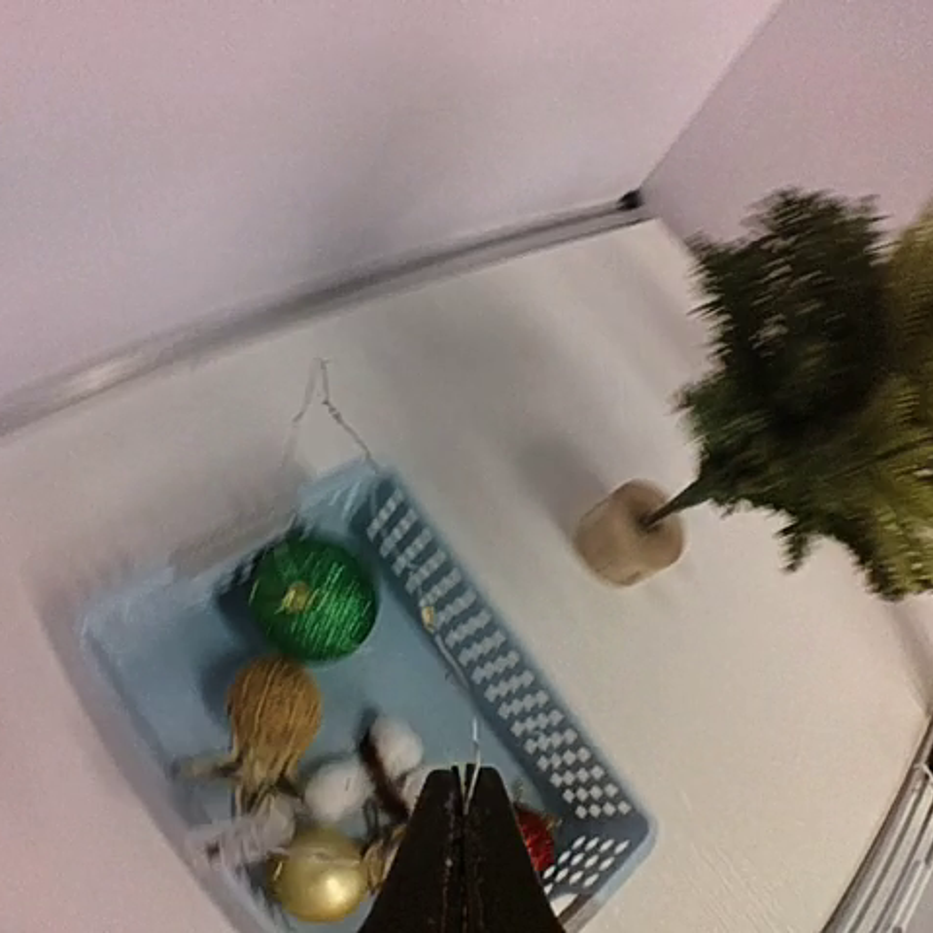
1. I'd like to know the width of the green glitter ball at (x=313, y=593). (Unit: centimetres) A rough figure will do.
7 cm
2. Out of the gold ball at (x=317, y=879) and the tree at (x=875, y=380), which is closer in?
the tree
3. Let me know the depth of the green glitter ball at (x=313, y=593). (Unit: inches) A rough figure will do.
14 in
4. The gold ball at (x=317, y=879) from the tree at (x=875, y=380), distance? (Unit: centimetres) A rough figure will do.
38 cm
